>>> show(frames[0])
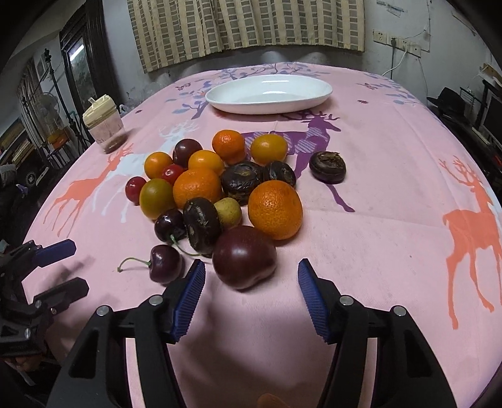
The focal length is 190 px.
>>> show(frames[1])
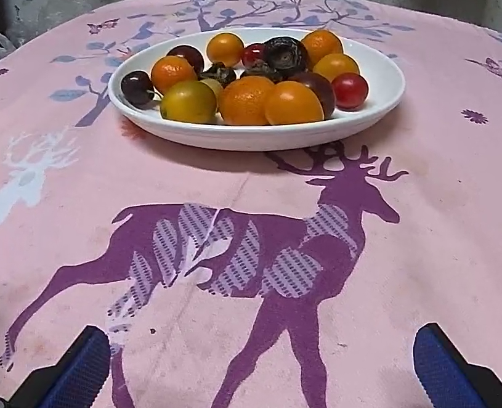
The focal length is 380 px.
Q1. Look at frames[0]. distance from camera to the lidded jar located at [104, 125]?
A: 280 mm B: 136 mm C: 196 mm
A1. A

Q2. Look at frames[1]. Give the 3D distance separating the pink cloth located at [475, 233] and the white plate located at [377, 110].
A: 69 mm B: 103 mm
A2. B

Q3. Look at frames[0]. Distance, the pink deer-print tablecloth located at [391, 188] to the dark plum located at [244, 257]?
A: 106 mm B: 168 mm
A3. B

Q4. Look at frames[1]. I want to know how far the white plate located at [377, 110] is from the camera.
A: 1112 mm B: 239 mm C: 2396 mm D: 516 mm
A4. B

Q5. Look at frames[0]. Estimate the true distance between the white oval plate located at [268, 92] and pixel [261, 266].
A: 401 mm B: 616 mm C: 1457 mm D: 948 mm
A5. A

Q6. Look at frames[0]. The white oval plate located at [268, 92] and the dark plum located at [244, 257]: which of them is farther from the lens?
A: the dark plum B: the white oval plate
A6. B

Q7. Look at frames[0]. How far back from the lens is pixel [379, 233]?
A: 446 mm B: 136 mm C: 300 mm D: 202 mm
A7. B

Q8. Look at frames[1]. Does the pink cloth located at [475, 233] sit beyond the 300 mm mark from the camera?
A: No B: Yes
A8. A

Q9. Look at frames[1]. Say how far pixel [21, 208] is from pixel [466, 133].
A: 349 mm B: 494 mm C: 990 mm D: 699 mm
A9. A

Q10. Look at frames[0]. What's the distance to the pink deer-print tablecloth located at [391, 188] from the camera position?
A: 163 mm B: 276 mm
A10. A

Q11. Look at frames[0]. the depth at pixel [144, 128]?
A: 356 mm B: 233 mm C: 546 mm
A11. A

